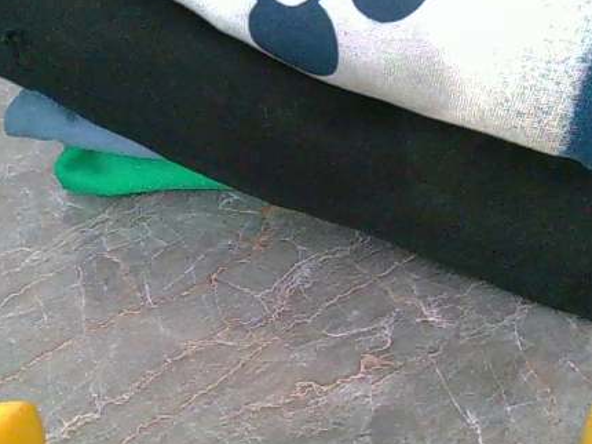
1. For the surface at <292, 276> and the surface at <138, 414>, whose distance to the camera is larger?
surface at <292, 276>
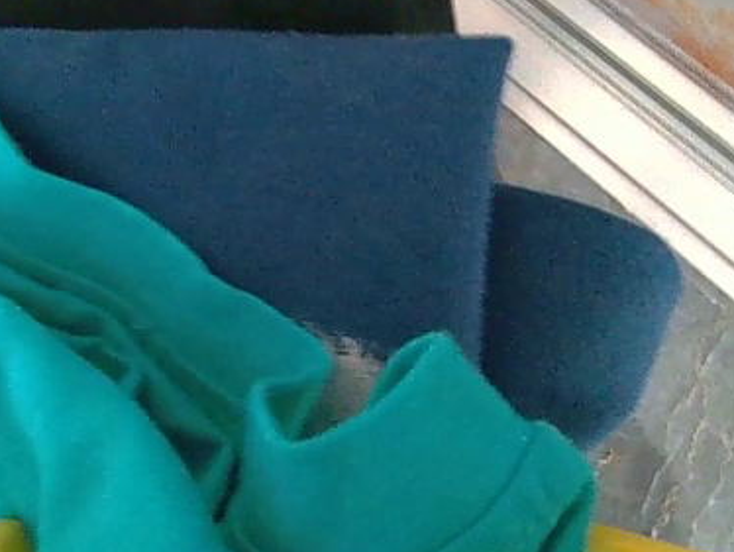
2. For the navy t-shirt at <275, 158> and the surface at <605, 501>, whose distance to the camera is larger?
surface at <605, 501>
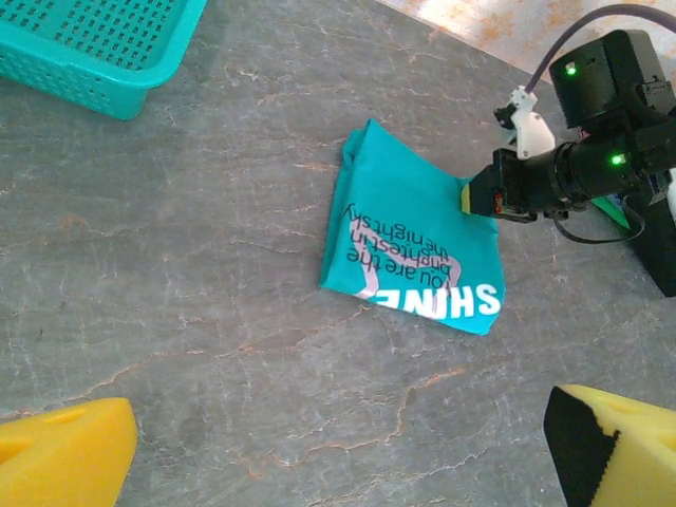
3. For the surface at <383, 105> and the surface at <479, 296>, whose distance to the camera is larger?
surface at <383, 105>
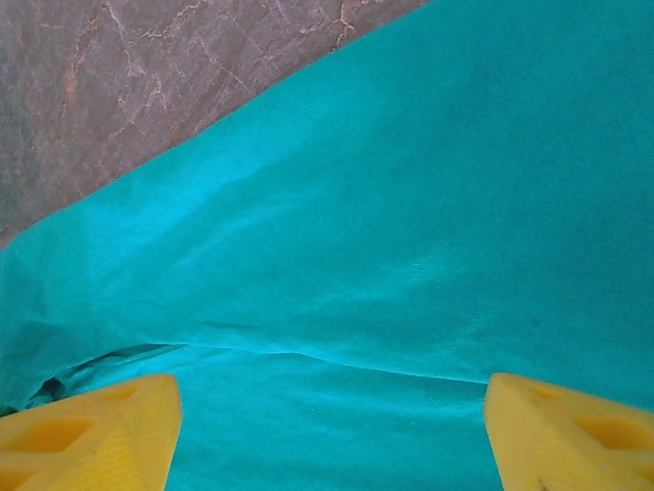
4. For the surface at <525, 99> and the teal fabric at <409, 257>, whose distance to the camera is larger?
teal fabric at <409, 257>
